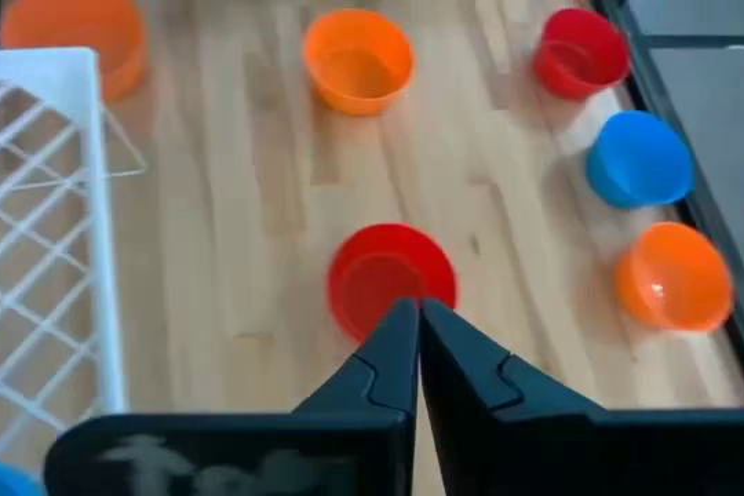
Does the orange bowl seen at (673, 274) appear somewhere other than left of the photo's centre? yes
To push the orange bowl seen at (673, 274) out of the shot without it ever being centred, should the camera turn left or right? left
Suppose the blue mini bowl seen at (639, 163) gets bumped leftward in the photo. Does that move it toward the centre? yes
